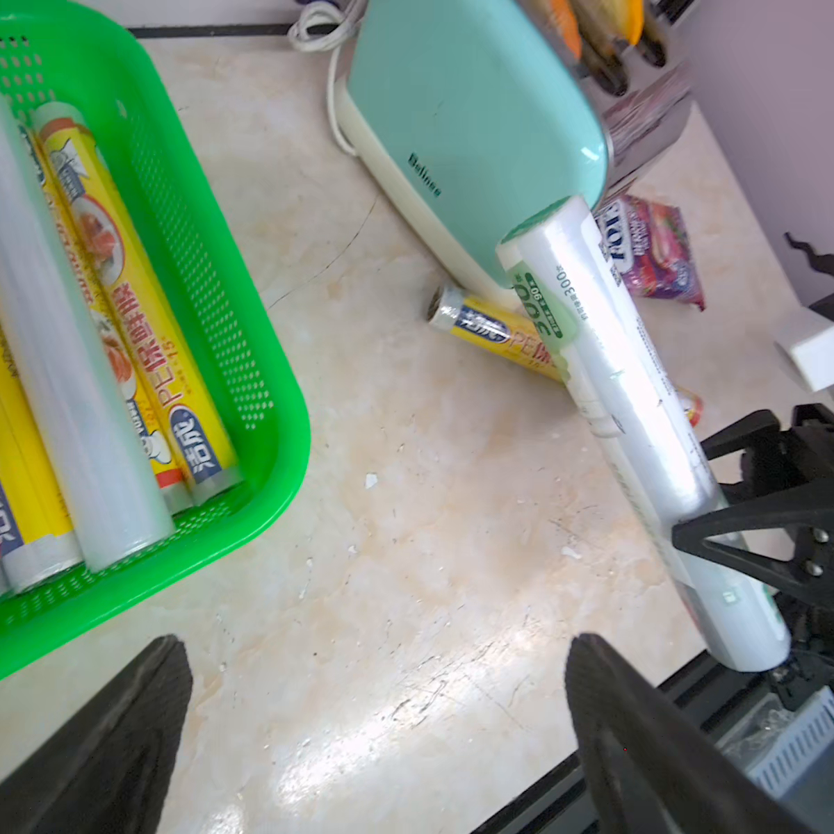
<question>If the left and right halves of the photo were swapped, would the plain silvery roll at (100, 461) end up in the right half?
1: yes 2: no</question>
<answer>1</answer>
<question>Which half of the photo could you skip when looking for the plain silvery roll, right or left?
1: left 2: right</question>
<answer>2</answer>
<question>Suppose you stand behind the camera facing the same way. Which shoulder, left or right, is the green basket at (49, 50) closer to?
1: left 2: right</question>
<answer>1</answer>
